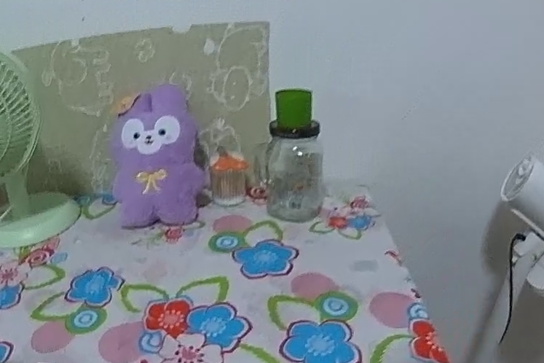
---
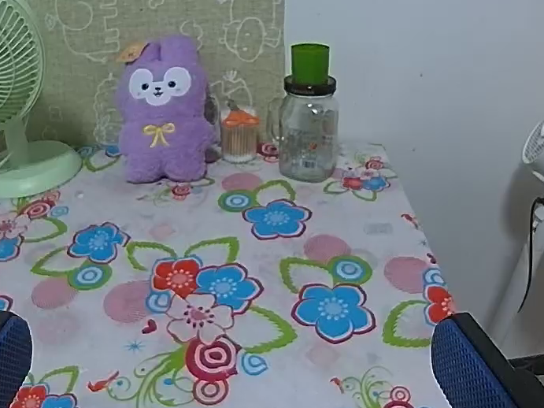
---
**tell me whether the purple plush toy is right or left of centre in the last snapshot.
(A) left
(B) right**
A

